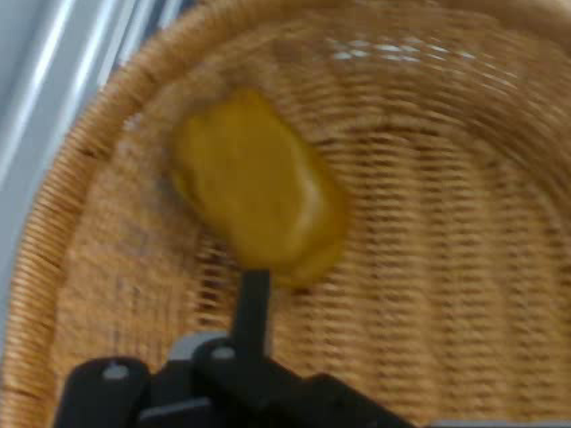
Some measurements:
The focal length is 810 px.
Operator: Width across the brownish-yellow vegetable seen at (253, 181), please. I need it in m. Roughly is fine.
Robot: I'd say 0.05 m.
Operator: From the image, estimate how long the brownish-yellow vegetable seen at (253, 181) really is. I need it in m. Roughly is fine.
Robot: Around 0.08 m, longest side.
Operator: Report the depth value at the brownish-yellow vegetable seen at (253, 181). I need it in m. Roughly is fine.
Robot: Approximately 0.32 m.
